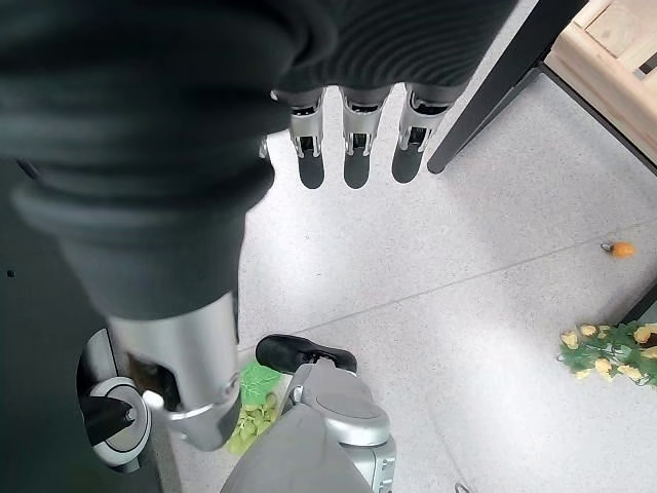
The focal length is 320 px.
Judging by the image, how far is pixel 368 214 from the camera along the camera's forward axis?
65.6 centimetres

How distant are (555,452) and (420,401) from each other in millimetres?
251

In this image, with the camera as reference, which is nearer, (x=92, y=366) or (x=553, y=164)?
(x=92, y=366)

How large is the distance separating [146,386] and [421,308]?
1.980 ft

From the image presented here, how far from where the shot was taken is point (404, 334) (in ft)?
2.038

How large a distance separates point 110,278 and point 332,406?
30.2 cm

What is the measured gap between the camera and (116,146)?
0.047m

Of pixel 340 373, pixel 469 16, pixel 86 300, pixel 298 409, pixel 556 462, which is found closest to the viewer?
pixel 469 16

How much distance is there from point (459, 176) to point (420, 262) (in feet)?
0.636

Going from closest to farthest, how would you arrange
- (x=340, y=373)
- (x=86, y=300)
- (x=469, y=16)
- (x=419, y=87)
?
(x=469, y=16), (x=419, y=87), (x=340, y=373), (x=86, y=300)

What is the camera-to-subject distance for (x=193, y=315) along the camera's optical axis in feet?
0.231

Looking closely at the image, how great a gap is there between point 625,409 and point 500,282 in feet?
1.013

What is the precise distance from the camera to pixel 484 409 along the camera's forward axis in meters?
0.596

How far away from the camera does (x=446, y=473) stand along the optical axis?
589mm

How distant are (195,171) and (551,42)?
1.224ft

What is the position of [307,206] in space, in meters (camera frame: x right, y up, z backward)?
(-0.011, 0.117, -0.667)

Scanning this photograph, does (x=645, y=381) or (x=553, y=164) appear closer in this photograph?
(x=645, y=381)

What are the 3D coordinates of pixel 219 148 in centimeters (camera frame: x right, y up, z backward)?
(-1.6, 1.9, -5.4)

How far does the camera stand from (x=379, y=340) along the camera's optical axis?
24.52 inches

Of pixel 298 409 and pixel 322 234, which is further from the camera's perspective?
pixel 322 234

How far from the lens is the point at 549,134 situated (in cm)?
64.9

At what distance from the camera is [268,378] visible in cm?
61.2

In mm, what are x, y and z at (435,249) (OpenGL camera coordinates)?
(243, 28, -637)
